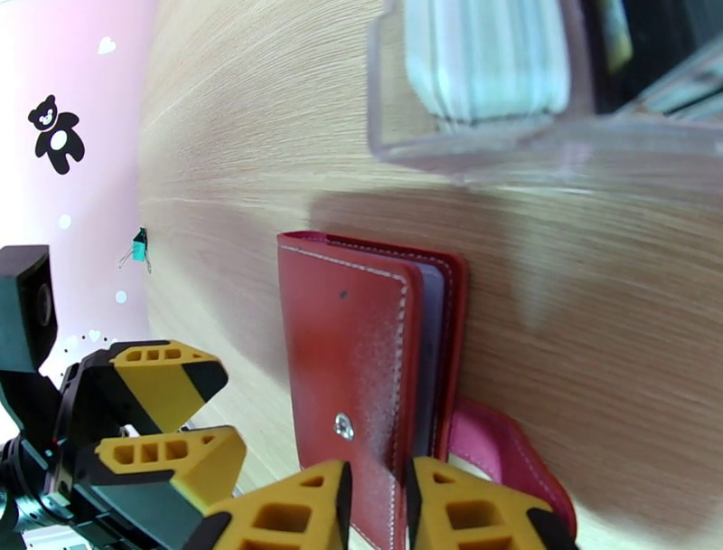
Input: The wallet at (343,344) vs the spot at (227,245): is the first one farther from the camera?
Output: no
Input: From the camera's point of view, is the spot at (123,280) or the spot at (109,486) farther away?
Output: the spot at (123,280)
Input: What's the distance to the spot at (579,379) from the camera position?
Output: 0.078 meters
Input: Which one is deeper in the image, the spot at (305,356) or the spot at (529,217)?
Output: the spot at (305,356)
